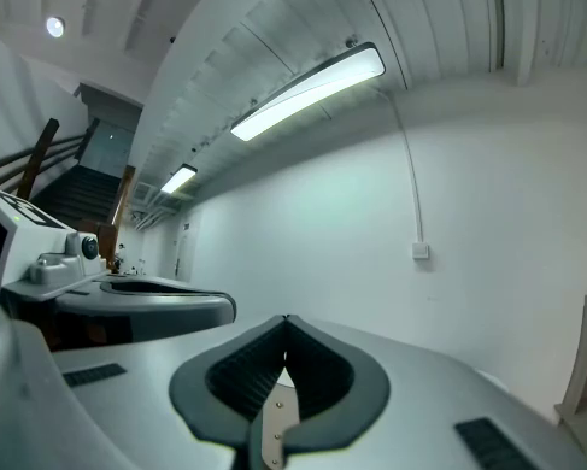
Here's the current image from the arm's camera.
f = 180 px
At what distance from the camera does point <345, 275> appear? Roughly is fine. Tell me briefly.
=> The distance between the lens and point <345, 275> is 1.2 meters.
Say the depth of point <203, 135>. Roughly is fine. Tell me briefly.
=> The distance from the camera to point <203, 135> is 1.8 meters.
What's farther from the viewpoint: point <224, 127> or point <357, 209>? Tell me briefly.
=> Of point <224, 127> and point <357, 209>, the more distant from the viewpoint is point <224, 127>.
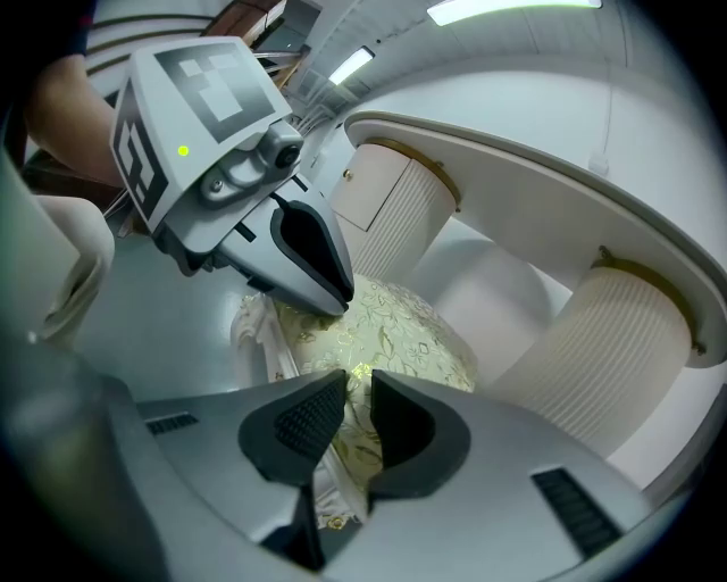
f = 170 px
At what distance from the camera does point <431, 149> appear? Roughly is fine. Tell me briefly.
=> The distance between the lens and point <431, 149> is 0.3 meters.
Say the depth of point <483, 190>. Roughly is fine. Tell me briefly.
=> The distance from the camera to point <483, 190> is 0.3 meters.
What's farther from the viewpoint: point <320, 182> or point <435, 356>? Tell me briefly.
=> Of point <320, 182> and point <435, 356>, the more distant from the viewpoint is point <320, 182>.
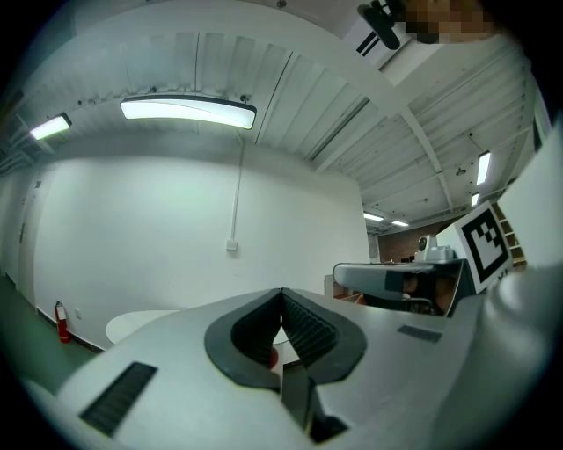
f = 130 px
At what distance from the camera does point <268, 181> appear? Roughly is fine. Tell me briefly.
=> The distance between the lens and point <268, 181> is 1.4 meters.
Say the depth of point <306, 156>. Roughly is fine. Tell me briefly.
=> The distance from the camera to point <306, 156> is 1.7 meters.
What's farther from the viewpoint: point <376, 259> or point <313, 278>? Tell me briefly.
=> Of point <376, 259> and point <313, 278>, the more distant from the viewpoint is point <376, 259>.
